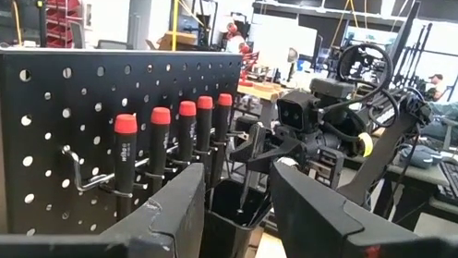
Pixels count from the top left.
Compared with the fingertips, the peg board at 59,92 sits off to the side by 101 mm to the left.
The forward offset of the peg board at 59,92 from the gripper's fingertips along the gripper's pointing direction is 76 mm.
